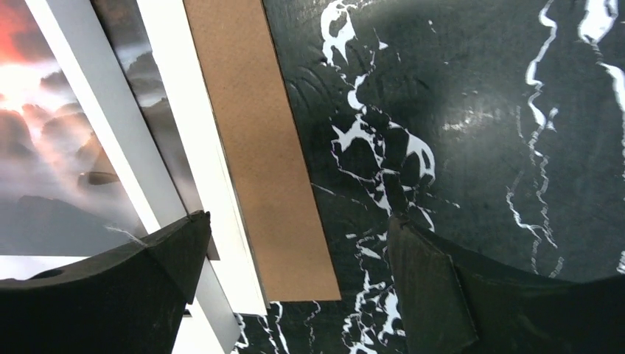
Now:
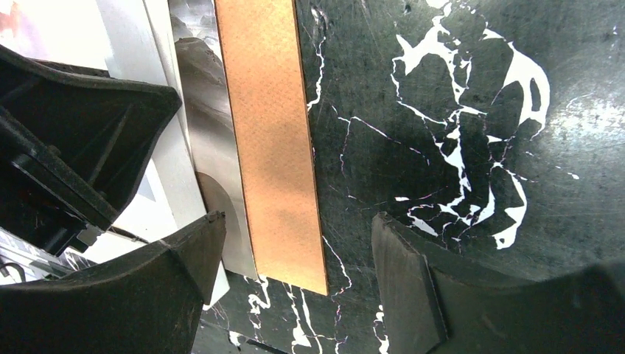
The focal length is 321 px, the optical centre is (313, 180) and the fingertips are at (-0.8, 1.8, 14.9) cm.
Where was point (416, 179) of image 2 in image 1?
[359, 220]
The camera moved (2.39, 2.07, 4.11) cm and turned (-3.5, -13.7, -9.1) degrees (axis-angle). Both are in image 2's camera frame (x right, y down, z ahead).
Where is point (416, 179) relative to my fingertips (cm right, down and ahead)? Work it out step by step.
Same point in image 1: (359, 220)
Lens distortion: small
Corrected for the turn = (359, 220) rotated by (3.5, 13.7, 9.1) degrees = (435, 216)
Disparity in y = 216 − 179 = 37 px
Pixels from centre = 216 − 180 = 36 px
Depth = (focal length × move down − pixels from centre × move ahead) / disparity = (321 × 2.07 − 36 × 4.11) / 37 = (664.47 − 147.96) / 37 = 516.51 / 37 = 14.0 cm
Right of the camera = (x − centre x) × depth / focal length = (416 − 313) × 14.0 / 321 = 4.5 cm
Down from the camera = (y − centre y) × depth / focal length = (179 − 180) × 14.0 / 321 = 0.0 cm
From the fingertips = (right, down, depth) − fingertips = (4.5, 0.0, 14.0) − (-0.8, 1.8, 14.9) = (5.3, -1.8, -0.9) cm
Between the fingers? no
